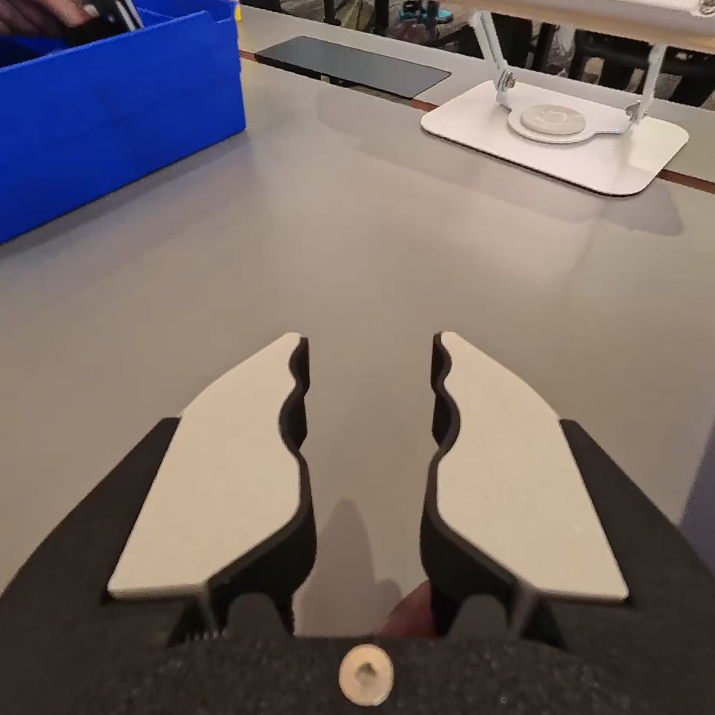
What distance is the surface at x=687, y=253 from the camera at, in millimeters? About 316 millimeters.
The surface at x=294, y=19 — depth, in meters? Around 0.710 meters.
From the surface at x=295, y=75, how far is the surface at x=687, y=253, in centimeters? approx 48.5 centimeters
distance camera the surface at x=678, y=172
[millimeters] Roughly 388 millimeters from the viewpoint.
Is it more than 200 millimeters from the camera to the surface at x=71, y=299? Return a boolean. True
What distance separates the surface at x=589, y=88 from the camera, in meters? The camera is 0.513 meters from the surface at x=589, y=88.
